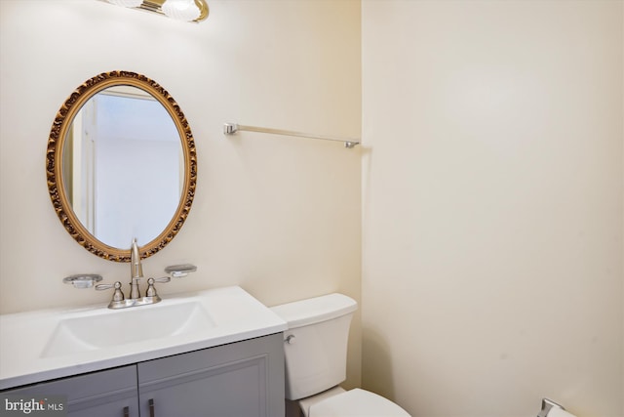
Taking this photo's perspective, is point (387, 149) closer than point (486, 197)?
No

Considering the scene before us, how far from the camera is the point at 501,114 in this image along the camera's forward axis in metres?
1.17

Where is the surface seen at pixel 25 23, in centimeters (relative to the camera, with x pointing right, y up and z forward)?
(-96, 62, 110)

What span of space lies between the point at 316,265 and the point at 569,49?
4.25 feet

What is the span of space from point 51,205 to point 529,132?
5.42 feet

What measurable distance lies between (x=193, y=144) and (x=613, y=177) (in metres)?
1.41

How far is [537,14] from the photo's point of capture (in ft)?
3.51

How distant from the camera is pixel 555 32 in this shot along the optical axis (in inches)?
40.5

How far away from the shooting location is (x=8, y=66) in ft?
3.54

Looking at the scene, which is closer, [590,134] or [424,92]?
[590,134]

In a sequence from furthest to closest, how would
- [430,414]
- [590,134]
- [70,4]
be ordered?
1. [430,414]
2. [70,4]
3. [590,134]

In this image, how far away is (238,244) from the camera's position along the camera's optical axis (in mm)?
1474

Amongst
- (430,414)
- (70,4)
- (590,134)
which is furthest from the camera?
(430,414)

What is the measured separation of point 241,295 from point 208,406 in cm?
46

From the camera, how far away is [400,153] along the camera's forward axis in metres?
1.59

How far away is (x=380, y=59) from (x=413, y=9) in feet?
0.87

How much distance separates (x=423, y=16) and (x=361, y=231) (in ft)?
3.55

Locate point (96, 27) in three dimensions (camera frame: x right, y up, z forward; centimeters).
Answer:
(-78, 65, 119)

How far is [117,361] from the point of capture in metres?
0.79

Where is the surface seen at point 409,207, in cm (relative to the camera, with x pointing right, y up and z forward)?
(46, 0, 154)

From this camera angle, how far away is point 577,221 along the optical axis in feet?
3.25

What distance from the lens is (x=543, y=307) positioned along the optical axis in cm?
107

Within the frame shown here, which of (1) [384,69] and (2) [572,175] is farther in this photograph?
(1) [384,69]
